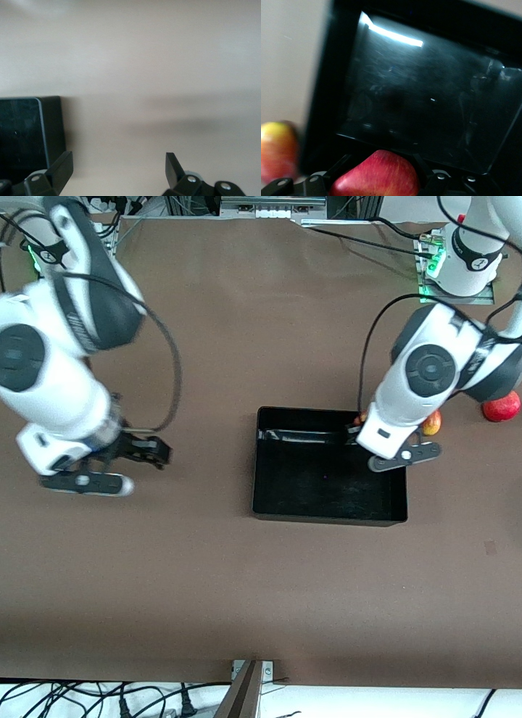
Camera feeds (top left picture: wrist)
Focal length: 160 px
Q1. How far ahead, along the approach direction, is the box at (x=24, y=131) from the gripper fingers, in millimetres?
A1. 303mm

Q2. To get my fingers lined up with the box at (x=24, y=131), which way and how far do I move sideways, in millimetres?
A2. left 308mm

